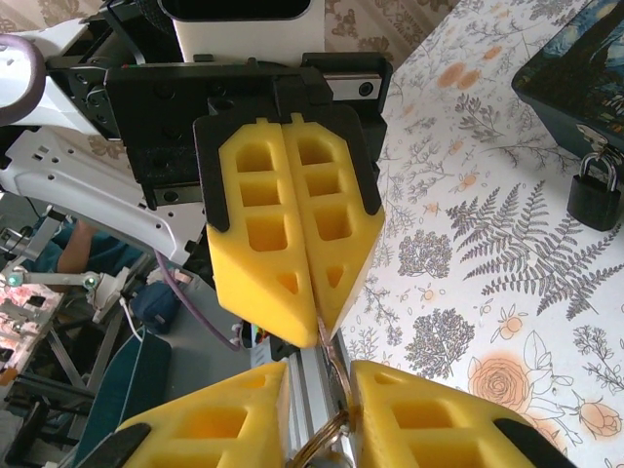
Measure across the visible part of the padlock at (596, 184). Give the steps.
Real size ~ 4.9 cm
Edges: (589, 226), (603, 153)
Size in pixels = sqrt((603 - 589)**2 + (226 - 153)**2) = 74 px
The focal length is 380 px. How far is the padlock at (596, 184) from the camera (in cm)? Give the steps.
Depth = focal length * real size / size in pixels = 380 * 4.9 / 74 = 25.2 cm
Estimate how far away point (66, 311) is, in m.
3.521
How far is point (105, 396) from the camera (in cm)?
69.6
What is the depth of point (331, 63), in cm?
14.3
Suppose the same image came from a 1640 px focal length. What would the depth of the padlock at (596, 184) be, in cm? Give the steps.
Depth = focal length * real size / size in pixels = 1640 * 4.9 / 74 = 108.6 cm
